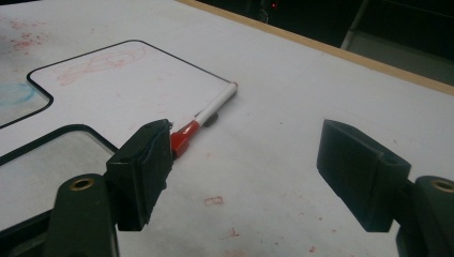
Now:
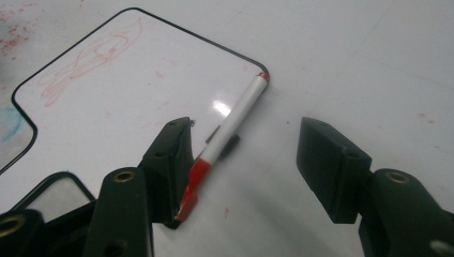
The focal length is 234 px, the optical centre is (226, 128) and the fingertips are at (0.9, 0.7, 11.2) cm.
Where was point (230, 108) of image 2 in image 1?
[212, 100]
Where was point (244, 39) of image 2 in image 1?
[220, 69]
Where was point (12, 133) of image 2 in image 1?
[24, 100]
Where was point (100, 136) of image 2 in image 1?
[111, 107]
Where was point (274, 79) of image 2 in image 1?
[239, 92]
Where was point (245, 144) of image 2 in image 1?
[220, 121]
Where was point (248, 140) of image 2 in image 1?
[223, 120]
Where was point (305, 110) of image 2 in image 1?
[259, 110]
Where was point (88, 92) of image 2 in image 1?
[100, 81]
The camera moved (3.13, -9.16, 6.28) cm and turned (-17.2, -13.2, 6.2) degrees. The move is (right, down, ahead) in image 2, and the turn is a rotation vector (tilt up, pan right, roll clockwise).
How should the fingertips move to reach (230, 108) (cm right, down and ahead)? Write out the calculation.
Match in image 1: (212, 100)
Lens distortion: small
Without the rotation = (212, 100) rotated by (17.2, 13.2, -6.2) degrees = (260, 22)
Disparity in y = 22 - 108 = -86 px
Pixels from centre = 22 - 128 = -106 px
Depth = (focal length * move down - pixels from centre * move ahead) / disparity = (234 * (-9.16) - (-106) * 6.28) / (-86) = (-2143.44 - (-665.68)) / (-86) = -1477.76 / (-86) = 17.2 cm
Right of the camera = (x - centre x) * depth / focal length = (230 - 226) * 17.2 / 234 = 0.3 cm
Down from the camera = (y - centre y) * depth / focal length = (108 - 128) * 17.2 / 234 = -1.5 cm
Offset = (right, down, depth) - fingertips = (0.3, -1.5, 17.2) - (0.9, 0.7, 11.2) = (-0.6, -2.2, 6.0) cm
Between the fingers? no
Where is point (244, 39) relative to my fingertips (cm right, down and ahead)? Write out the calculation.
Match in image 1: (220, 69)
Lens distortion: small
Without the rotation = (220, 69) rotated by (17.2, 13.2, -6.2) degrees = (266, -19)
Disparity in y = -19 - 39 = -58 px
Pixels from centre = -19 - 128 = -147 px
Depth = (focal length * move down - pixels from centre * move ahead) / disparity = (234 * (-9.16) - (-147) * 6.28) / (-58) = (-2143.44 - (-923.16)) / (-58) = -1220.28 / (-58) = 21.0 cm
Right of the camera = (x - centre x) * depth / focal length = (244 - 226) * 21.0 / 234 = 1.6 cm
Down from the camera = (y - centre y) * depth / focal length = (39 - 128) * 21.0 / 234 = -8.0 cm
Offset = (right, down, depth) - fingertips = (1.6, -8.0, 21.0) - (0.9, 0.7, 11.2) = (0.7, -8.7, 9.8) cm
Between the fingers? no
